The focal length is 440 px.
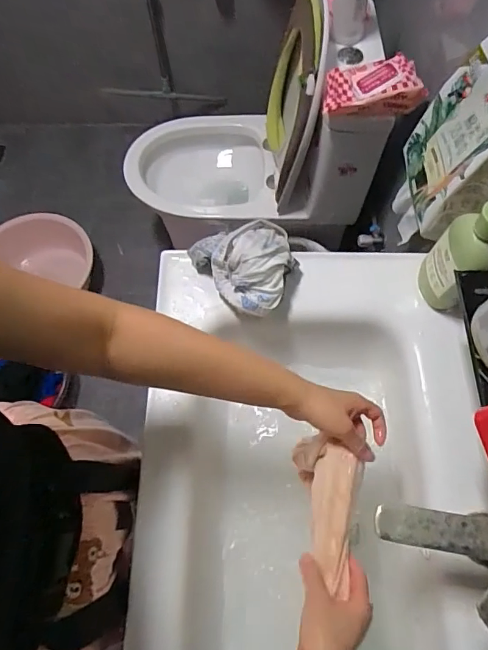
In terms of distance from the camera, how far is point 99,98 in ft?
5.366

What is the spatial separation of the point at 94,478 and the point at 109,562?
9.6cm

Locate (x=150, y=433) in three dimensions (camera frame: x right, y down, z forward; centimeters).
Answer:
(-12.4, 14.3, 61.1)

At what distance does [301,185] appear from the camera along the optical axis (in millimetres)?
1098

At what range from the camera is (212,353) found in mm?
468

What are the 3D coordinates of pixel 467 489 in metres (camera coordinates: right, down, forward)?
(0.322, 0.235, 0.638)

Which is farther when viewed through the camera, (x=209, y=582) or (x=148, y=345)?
(x=209, y=582)

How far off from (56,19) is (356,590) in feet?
5.735

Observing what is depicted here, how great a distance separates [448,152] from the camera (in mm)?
653

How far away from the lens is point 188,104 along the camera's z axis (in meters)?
1.679

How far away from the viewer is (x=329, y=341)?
70.6 centimetres

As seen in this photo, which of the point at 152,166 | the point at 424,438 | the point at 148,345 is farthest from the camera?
the point at 152,166

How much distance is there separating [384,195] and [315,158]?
221 millimetres

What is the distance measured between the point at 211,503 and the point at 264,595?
0.140 m

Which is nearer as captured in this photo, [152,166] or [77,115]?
[152,166]

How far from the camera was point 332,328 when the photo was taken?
0.695m

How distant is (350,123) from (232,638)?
0.891 m

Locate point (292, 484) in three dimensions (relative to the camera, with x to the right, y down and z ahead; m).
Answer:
(0.074, 0.238, 0.678)

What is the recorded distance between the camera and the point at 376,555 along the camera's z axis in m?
0.689

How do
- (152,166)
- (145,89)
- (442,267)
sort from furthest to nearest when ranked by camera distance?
(145,89) > (152,166) > (442,267)

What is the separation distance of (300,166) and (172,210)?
14.76 inches

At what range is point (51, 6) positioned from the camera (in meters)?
1.393

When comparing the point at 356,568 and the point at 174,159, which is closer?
the point at 356,568
